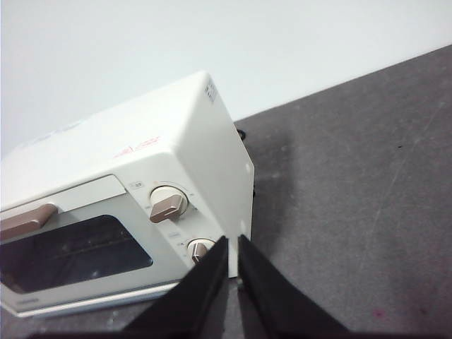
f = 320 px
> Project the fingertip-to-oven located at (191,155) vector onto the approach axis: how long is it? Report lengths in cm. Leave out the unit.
17.4
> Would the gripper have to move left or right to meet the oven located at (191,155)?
left
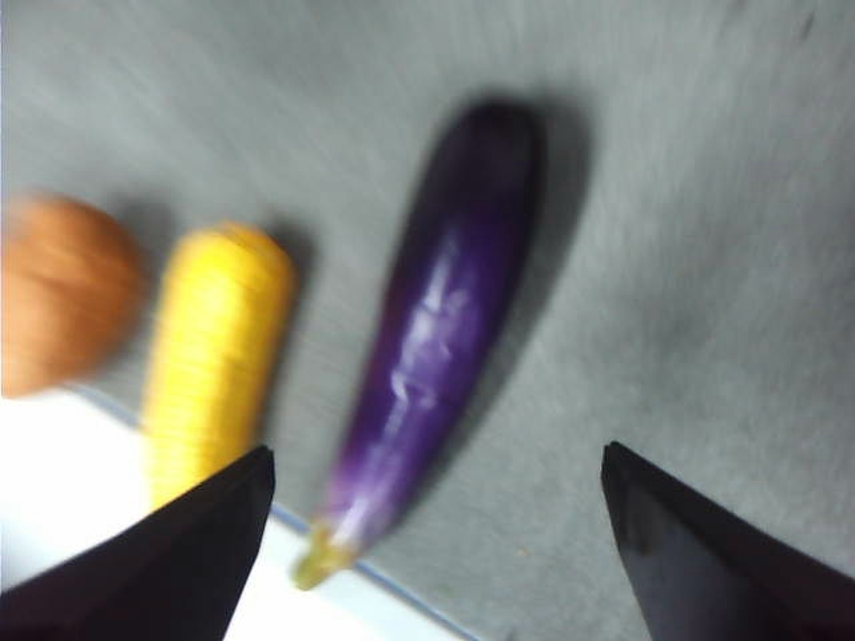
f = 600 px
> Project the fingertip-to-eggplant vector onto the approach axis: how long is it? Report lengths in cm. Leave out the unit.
8.7
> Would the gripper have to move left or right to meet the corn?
left
